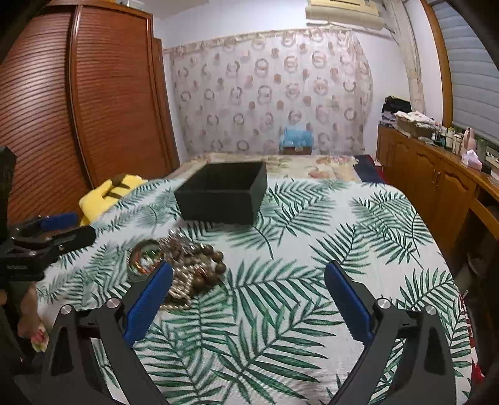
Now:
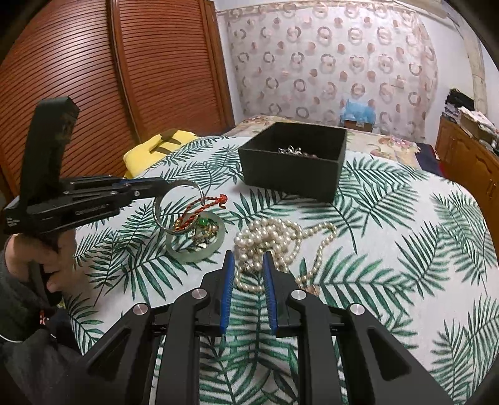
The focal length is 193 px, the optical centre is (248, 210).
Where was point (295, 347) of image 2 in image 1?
[231, 333]
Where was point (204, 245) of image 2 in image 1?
hidden
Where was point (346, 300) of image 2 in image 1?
[266, 294]
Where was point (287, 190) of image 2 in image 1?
[215, 220]
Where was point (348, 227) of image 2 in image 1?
[266, 241]
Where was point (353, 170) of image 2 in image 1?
[273, 195]
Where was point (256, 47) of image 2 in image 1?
[198, 85]
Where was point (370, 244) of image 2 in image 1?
[285, 250]
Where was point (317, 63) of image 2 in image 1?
[255, 96]
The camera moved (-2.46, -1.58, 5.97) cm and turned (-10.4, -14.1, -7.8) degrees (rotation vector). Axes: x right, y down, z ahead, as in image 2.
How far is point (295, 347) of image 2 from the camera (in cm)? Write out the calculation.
Match in image 1: (231, 333)
Lens distortion: too large to triangulate
Depth by eye: about 11.0 cm
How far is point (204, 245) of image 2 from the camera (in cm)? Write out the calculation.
Match in image 1: hidden, so can't triangulate
Depth by eye: about 19.8 cm
